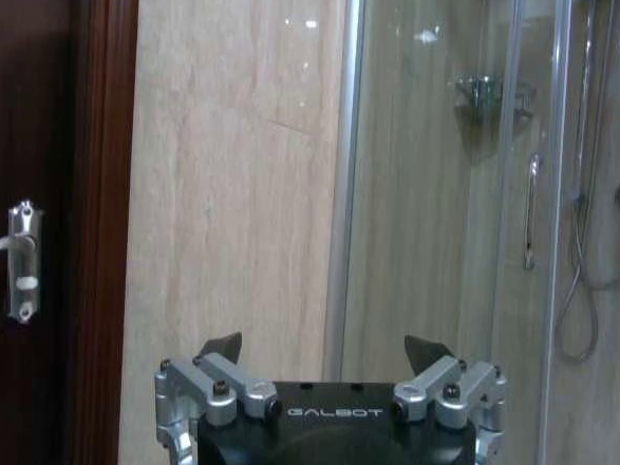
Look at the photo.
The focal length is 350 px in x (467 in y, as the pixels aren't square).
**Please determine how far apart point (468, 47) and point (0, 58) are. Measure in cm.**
Straight line: 79.8 cm.

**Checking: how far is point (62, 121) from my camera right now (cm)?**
Roughly 55.2 cm from the viewpoint.

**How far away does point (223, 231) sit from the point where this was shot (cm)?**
Estimated at 66.8 cm.

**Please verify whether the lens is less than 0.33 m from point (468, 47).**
no

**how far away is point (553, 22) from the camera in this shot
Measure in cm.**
Depth: 59.1 cm.

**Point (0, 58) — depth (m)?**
0.507 m from the camera.

